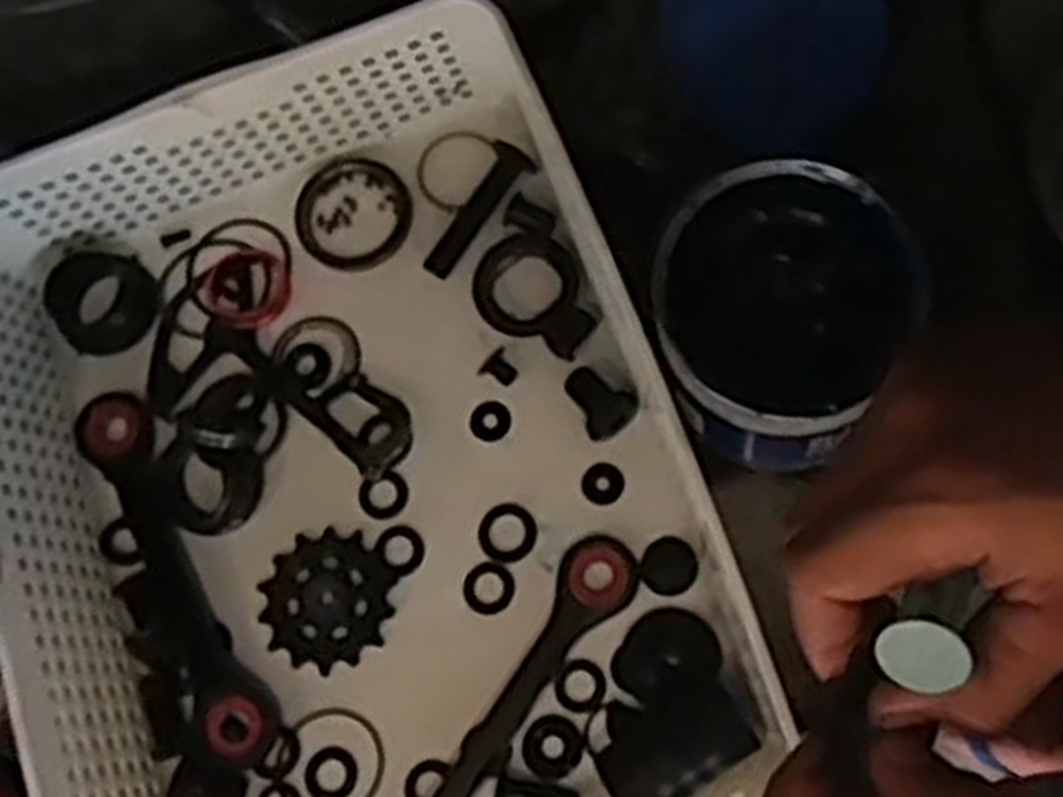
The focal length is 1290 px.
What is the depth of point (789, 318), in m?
0.479
